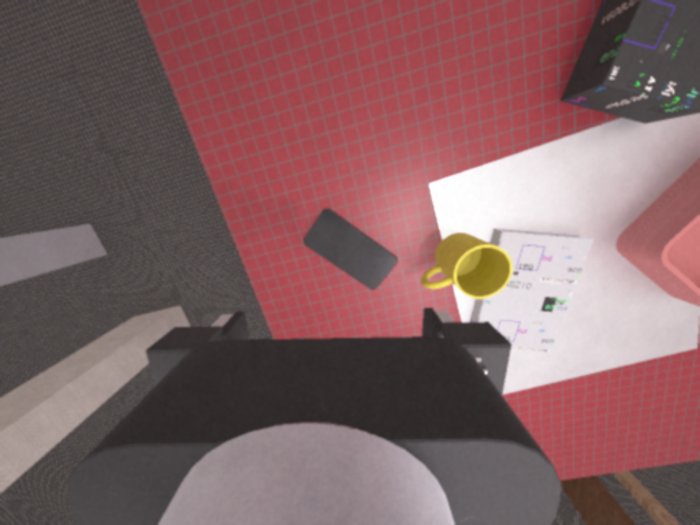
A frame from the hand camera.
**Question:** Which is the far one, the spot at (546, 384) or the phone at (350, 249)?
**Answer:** The spot at (546, 384) is further.

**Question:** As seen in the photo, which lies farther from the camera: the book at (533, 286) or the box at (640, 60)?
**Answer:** That's the book.

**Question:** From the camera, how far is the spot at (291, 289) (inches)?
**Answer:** Around 16.8 in.

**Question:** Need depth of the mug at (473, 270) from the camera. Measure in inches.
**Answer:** Depth: 15.8 in.

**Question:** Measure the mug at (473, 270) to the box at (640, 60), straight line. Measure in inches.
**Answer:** ~11.2 in

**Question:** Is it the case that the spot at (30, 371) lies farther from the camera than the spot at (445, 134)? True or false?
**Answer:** True.

